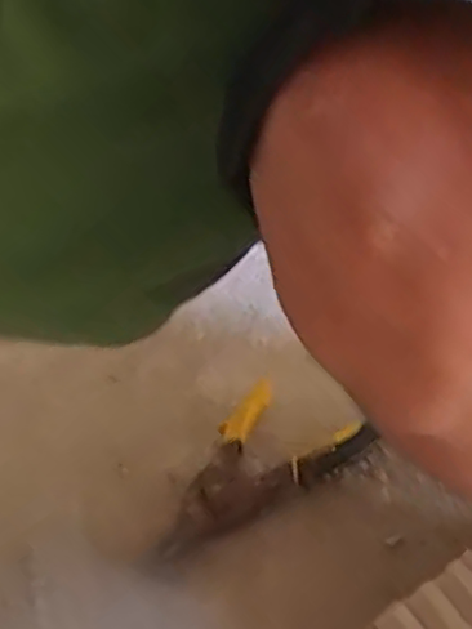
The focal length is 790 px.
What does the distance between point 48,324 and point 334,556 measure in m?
0.295

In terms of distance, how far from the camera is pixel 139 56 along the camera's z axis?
0.242 meters

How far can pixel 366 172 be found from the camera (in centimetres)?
14.5

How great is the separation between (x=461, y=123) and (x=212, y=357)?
708 mm

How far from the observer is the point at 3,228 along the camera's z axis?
1.026ft

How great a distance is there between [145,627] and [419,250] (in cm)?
43.7

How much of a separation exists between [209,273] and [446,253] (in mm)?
235

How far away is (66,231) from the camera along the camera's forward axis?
1.055ft

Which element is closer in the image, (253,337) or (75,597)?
(75,597)

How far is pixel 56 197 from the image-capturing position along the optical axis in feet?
0.999

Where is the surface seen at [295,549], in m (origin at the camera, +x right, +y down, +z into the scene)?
(0.044, 0.169, 0.560)

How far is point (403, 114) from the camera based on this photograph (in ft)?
0.453

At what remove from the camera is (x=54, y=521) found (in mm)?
616

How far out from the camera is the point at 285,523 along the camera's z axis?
0.579 meters

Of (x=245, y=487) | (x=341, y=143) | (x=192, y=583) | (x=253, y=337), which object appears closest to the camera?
(x=341, y=143)

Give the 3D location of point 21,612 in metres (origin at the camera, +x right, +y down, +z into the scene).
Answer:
(-0.140, 0.198, 0.537)

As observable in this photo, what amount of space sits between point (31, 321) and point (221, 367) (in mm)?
488

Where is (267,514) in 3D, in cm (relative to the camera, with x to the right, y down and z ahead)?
(2.4, 15.1, 58.8)

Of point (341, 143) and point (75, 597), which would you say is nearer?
point (341, 143)

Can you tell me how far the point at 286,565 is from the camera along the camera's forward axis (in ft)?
1.803

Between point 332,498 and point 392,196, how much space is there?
484 mm

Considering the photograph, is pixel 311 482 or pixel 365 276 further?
pixel 311 482

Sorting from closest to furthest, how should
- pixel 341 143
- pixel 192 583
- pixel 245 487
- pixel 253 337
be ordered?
pixel 341 143
pixel 192 583
pixel 245 487
pixel 253 337
